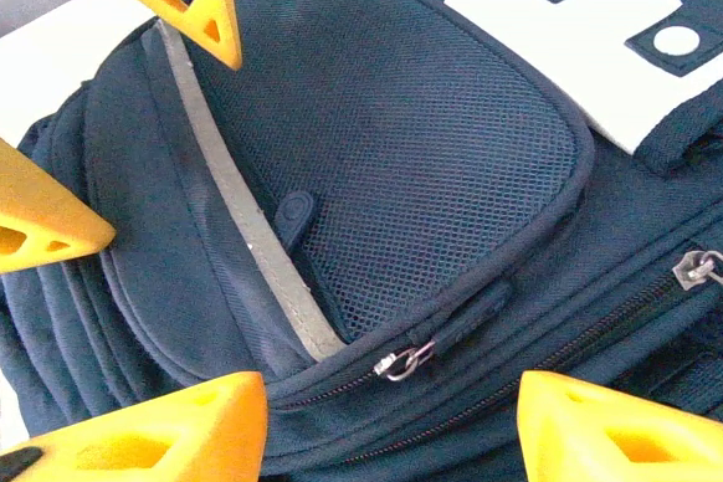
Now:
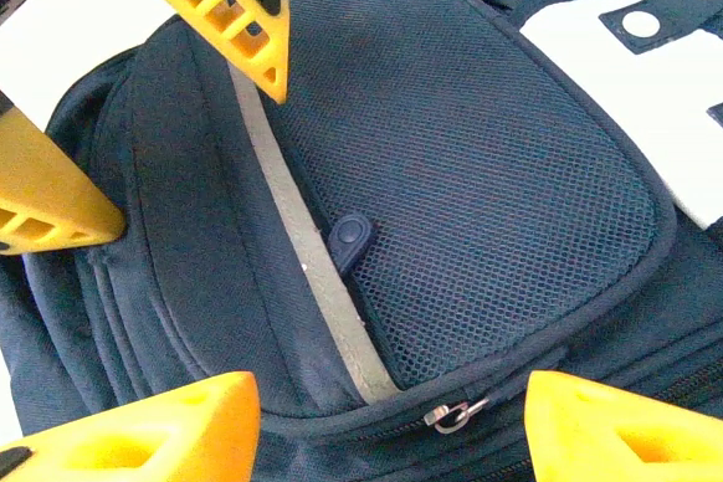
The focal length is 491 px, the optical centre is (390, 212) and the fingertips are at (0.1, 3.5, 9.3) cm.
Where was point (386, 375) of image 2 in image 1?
[332, 333]
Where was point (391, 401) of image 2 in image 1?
[340, 356]
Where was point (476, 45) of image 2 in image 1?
[402, 20]
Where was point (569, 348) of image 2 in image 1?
[509, 283]
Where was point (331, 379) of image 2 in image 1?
[283, 345]
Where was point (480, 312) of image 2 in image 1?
[416, 261]
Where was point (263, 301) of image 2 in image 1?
[220, 285]
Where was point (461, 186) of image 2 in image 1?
[393, 149]
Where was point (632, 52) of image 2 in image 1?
[551, 2]
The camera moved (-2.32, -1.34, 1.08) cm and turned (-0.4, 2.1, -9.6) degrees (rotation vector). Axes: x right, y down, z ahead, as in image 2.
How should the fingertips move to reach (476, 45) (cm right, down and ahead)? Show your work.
Match in image 1: (402, 20)
Lens distortion: small
Without the rotation = (402, 20) rotated by (0.4, -2.1, 9.6) degrees = (416, 20)
Parallax in x = 416 - 476 = -60 px
Pixels from centre = 416 - 390 = 26 px
Depth = (focal length * move right - pixels from centre * move ahead) / parallax = (491 * (-2.32) - 26 * 1.08) / (-60) = (-1139.12 - 28.08) / (-60) = -1167.2 / (-60) = 19.5 cm
Right of the camera = (x - centre x) * depth / focal length = (476 - 390) * 19.5 / 491 = 3.4 cm
Down from the camera = (y - centre y) * depth / focal length = (45 - 212) * 19.5 / 491 = -6.6 cm
From the fingertips = (right, down, depth) - fingertips = (3.4, -6.6, 19.5) - (0.1, 3.5, 9.3) = (3.3, -10.1, 10.2) cm
Is that point where the fingertips would close? no
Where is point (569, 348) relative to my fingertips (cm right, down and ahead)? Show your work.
Match in image 1: (509, 283)
Lens distortion: small
Without the rotation = (509, 283) rotated by (0.4, -2.1, 9.6) degrees = (477, 296)
Parallax in x = 477 - 569 = -92 px
Pixels from centre = 477 - 390 = 87 px
Depth = (focal length * move right - pixels from centre * move ahead) / parallax = (491 * (-2.32) - 87 * 1.08) / (-92) = (-1139.12 - 93.96) / (-92) = -1233.08 / (-92) = 13.4 cm
Right of the camera = (x - centre x) * depth / focal length = (569 - 390) * 13.4 / 491 = 4.9 cm
Down from the camera = (y - centre y) * depth / focal length = (348 - 212) * 13.4 / 491 = 3.7 cm
From the fingertips = (right, down, depth) - fingertips = (4.9, 3.7, 13.4) - (0.1, 3.5, 9.3) = (4.8, 0.2, 4.1) cm
Is that point where the fingertips would close? no
